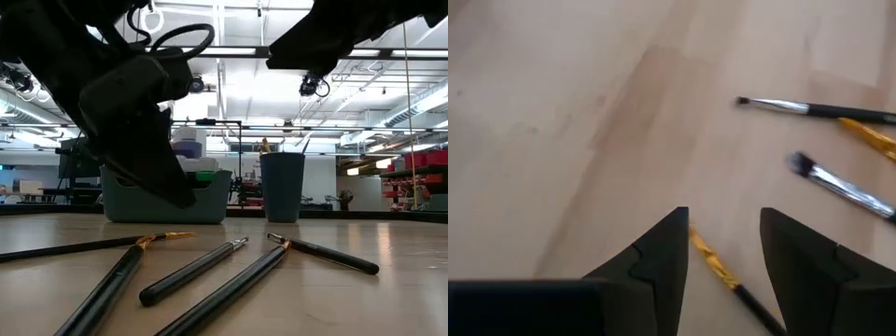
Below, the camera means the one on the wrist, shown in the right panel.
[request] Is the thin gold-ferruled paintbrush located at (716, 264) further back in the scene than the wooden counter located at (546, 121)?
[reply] no
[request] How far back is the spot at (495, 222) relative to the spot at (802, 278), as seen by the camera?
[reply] 7.1cm
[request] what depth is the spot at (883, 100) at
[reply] 16.3cm
